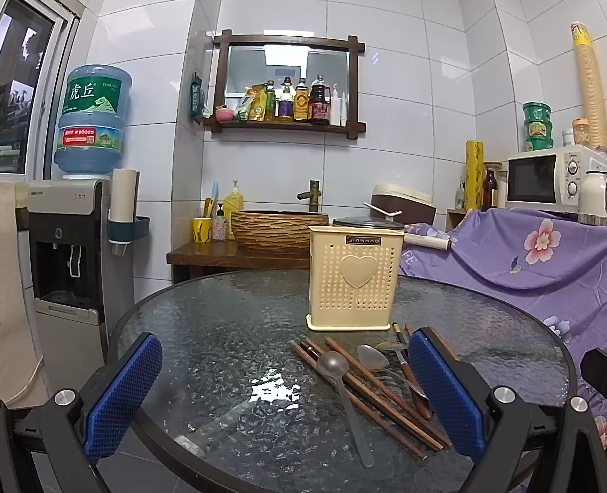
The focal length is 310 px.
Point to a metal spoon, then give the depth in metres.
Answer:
(334, 368), 0.317 metres

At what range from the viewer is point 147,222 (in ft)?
3.159

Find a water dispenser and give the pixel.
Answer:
(69, 258)

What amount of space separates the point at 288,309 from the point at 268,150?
3.467 ft

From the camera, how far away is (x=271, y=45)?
1.345 metres

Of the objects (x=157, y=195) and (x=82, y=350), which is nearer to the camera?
(x=82, y=350)

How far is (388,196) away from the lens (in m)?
1.267

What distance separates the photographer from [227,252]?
1.085m

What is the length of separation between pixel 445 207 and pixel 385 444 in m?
1.536

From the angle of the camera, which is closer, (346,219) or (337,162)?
(346,219)

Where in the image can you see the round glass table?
[212,333]

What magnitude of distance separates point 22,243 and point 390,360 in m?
1.124

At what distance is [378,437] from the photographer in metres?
0.227

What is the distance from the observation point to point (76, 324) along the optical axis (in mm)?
782

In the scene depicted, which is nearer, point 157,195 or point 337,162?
point 157,195

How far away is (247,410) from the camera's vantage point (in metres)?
0.259

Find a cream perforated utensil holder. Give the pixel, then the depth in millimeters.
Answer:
(354,278), 449 millimeters

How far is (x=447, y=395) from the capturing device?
79 mm

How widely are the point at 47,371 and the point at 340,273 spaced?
1.166 m

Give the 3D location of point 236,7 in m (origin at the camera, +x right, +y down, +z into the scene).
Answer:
(-0.349, -1.317, 1.286)

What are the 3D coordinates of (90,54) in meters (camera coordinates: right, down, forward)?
(-0.920, -0.847, 0.906)

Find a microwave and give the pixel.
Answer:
[547, 180]
